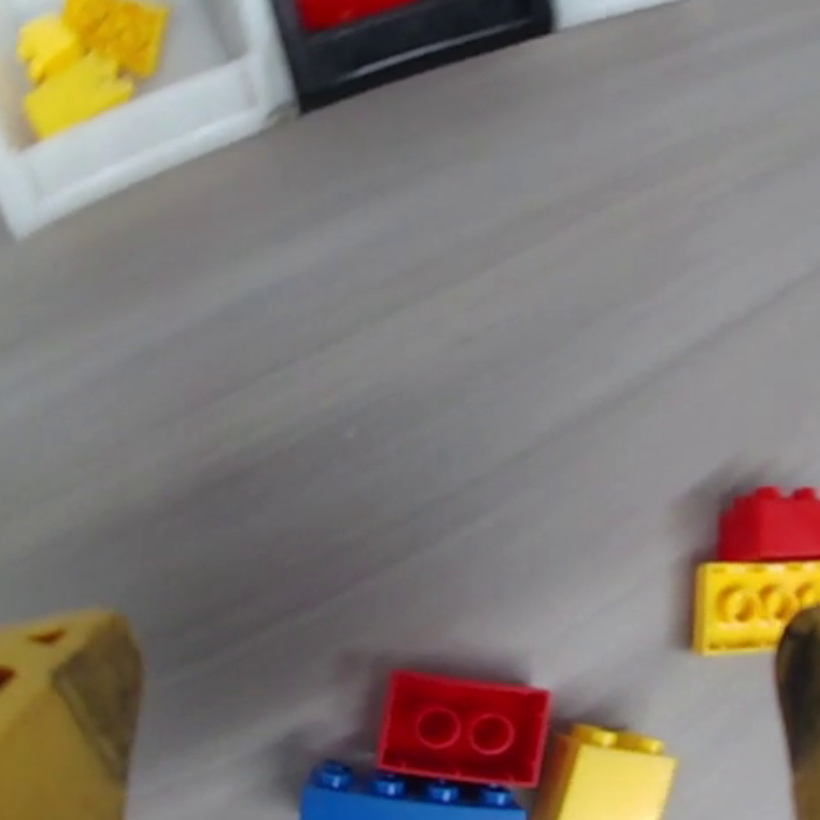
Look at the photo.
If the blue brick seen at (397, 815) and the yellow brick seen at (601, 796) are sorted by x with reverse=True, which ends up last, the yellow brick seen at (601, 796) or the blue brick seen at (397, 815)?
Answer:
the blue brick
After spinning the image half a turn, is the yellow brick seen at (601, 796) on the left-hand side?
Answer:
yes
